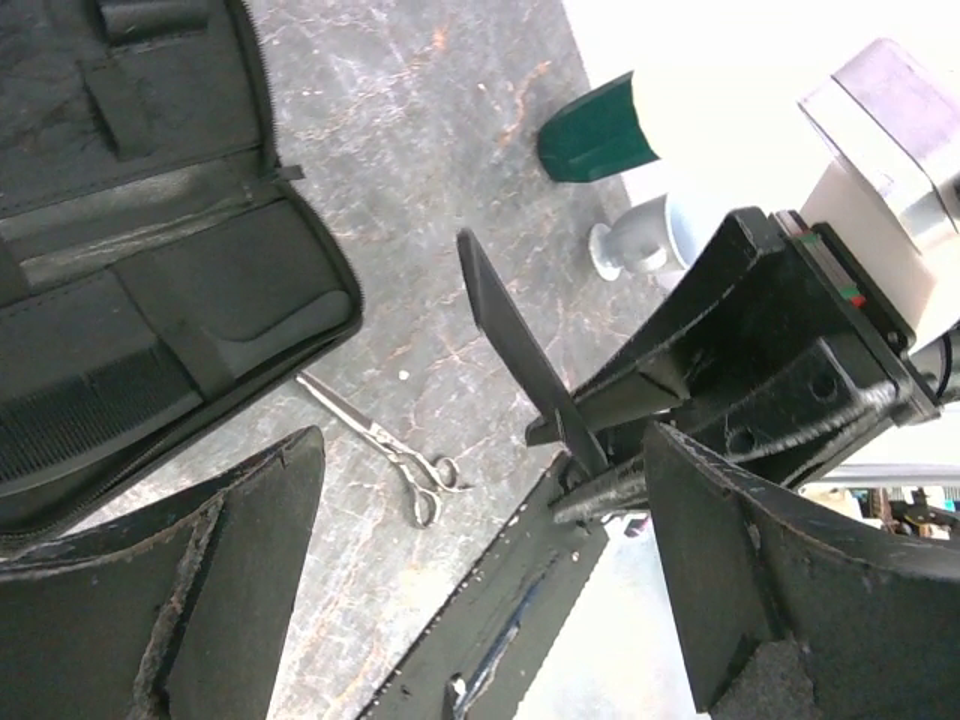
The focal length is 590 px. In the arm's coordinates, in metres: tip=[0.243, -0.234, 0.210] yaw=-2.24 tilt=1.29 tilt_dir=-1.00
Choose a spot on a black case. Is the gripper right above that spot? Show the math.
Black case: at (171, 278)
Going straight down, the gripper lands at: (172, 474)
Error right in the picture ≈ -0.015 m
Error up in the picture ≈ 0.094 m
Picture right, in the arm's axes = (cos(yaw), sin(yaw)) = (cos(-2.24), sin(-2.24)) = (-0.620, -0.784)
Picture up, in the arm's axes = (-sin(yaw), cos(yaw)) = (0.784, -0.620)
Move = error right × picture right + error up × picture up = -0.015 × (-0.620, -0.784) + 0.094 × (0.784, -0.620) = (0.083, -0.047) m
New position = tip + move = (0.243, -0.234) + (0.083, -0.047) = (0.326, -0.281) m
Length of the move = √(0.083² + (-0.047)²) = 0.095 m
Lined up (within 0.02 m)? 0.095 ≥ 0.02, so no
